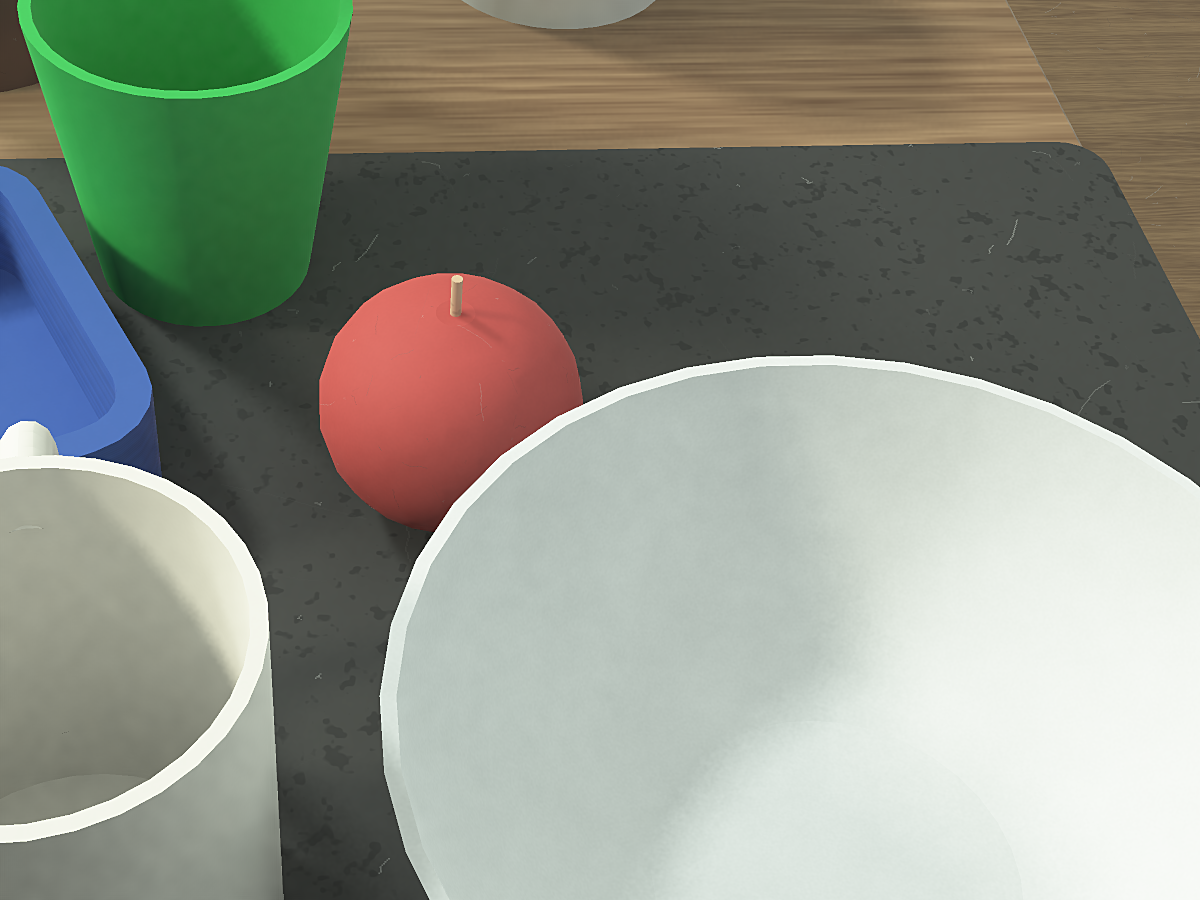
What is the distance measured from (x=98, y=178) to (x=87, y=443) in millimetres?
75

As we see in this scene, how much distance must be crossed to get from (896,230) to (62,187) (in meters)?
0.237

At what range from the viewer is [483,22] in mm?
606

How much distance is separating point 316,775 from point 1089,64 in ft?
6.477

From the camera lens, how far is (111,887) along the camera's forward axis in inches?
11.57

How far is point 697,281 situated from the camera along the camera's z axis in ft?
1.730

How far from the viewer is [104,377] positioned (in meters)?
0.444

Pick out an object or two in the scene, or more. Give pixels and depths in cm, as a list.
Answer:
- cup [194,162]: 44.7 cm

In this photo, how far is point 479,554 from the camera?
384mm

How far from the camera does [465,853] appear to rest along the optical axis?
14.00 inches

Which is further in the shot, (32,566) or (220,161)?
(220,161)

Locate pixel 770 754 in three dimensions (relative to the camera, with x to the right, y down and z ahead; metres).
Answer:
(0.037, 0.066, 0.414)

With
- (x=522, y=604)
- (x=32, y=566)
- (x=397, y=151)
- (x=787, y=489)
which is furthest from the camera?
(x=397, y=151)

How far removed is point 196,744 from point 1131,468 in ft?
0.701

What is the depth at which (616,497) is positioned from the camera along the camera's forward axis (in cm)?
41.1

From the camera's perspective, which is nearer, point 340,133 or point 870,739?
point 870,739

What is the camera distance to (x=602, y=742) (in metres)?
0.405

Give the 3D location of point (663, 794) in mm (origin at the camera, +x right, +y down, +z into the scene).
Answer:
(14, 73, 404)
